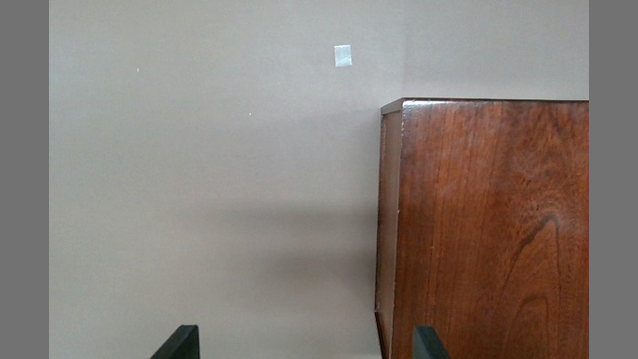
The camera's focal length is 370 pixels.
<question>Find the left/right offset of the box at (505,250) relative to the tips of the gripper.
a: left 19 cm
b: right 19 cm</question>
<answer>b</answer>
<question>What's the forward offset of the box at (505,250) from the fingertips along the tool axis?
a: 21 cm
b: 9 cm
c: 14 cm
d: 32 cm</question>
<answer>a</answer>
